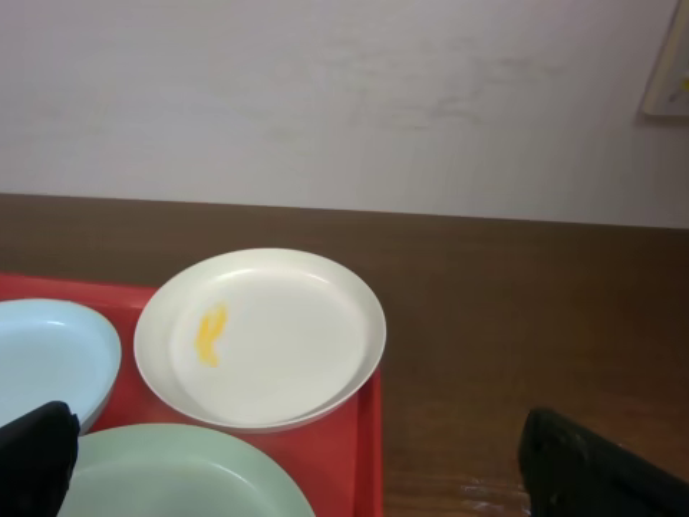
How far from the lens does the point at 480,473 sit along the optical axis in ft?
0.948

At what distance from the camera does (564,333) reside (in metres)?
0.421

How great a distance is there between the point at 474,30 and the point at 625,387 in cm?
39.4

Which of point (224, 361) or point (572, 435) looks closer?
point (572, 435)

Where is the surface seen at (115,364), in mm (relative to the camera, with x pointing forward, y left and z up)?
(320, 165, -76)

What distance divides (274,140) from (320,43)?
0.127m

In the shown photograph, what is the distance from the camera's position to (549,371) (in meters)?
0.375

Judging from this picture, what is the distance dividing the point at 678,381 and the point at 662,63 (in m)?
0.367

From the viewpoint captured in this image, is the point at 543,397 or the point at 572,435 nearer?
the point at 572,435

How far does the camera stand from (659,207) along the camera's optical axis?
2.099 ft

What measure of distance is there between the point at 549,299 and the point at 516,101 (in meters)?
0.249

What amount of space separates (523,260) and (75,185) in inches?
23.12

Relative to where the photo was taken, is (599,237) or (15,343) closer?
(15,343)

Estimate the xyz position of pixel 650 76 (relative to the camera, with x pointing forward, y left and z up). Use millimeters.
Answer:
(562, -345, 206)

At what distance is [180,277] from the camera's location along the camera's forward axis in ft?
1.249

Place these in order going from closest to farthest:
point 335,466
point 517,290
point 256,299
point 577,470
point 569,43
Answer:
point 577,470 → point 335,466 → point 256,299 → point 517,290 → point 569,43

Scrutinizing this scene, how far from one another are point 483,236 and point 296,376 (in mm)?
343

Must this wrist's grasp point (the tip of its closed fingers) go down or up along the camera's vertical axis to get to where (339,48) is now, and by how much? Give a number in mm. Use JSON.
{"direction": "up", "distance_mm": 279}

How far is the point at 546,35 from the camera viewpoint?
53.9cm

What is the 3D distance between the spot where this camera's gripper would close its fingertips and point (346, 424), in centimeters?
22.3

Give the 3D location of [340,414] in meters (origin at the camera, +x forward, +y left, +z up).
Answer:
(0.312, 0.003, -0.104)

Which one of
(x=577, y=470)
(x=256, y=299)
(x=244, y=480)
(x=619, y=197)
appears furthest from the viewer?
(x=619, y=197)

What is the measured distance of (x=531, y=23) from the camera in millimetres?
533

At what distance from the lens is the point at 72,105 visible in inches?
22.18

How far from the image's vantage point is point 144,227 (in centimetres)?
54.9

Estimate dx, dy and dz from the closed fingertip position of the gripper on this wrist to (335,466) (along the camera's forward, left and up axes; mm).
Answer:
(183, -4, -89)

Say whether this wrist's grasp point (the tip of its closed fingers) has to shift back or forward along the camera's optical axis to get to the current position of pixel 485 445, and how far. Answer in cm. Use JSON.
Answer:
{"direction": "forward", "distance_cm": 21.2}
